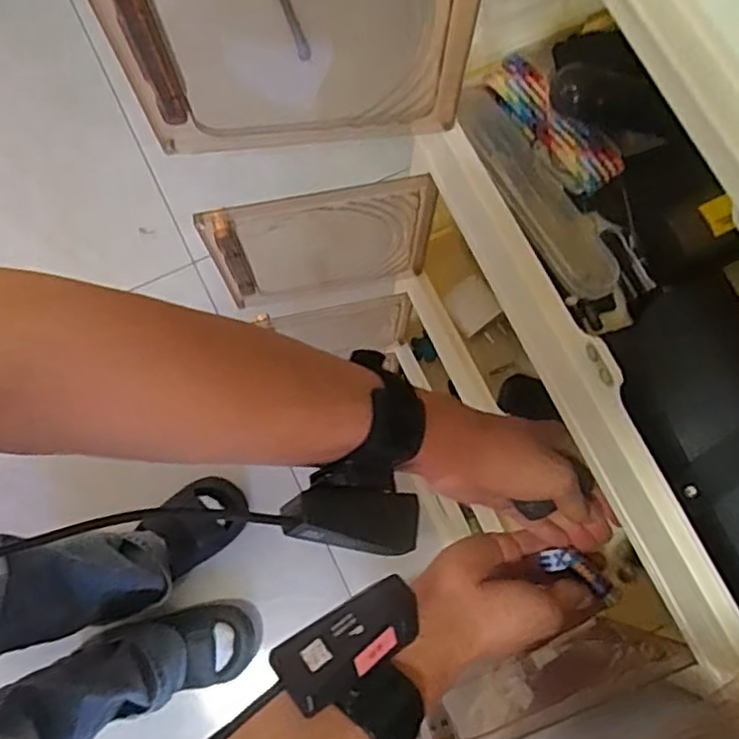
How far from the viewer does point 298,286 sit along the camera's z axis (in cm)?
53.8

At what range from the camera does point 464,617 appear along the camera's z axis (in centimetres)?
37.9

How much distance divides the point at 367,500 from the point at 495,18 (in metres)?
0.26

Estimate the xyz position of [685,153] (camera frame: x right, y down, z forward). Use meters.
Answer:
(0.181, -0.124, 0.379)

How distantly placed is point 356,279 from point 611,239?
0.23m

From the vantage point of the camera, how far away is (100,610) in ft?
2.95

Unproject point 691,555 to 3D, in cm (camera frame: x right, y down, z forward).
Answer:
(15.2, 8.8, 31.2)

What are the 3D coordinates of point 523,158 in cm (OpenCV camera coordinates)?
(8.5, -11.6, 36.5)

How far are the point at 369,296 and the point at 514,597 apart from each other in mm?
300

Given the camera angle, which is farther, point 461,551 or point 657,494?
point 461,551

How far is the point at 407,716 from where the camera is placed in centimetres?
32.9

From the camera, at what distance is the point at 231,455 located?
0.31 m

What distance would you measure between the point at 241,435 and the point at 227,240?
0.18 meters

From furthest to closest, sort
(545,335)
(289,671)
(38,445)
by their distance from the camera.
(545,335), (289,671), (38,445)

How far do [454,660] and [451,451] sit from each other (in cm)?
11.4

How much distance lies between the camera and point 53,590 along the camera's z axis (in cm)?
80.2

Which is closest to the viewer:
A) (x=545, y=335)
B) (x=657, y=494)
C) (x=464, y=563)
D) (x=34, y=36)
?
(x=657, y=494)

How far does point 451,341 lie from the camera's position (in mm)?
601

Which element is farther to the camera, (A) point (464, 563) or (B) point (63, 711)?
(B) point (63, 711)

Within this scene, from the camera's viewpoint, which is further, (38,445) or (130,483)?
(130,483)

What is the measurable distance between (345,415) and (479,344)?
25.6 cm

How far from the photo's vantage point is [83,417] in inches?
10.05

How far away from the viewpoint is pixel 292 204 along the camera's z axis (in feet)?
1.34
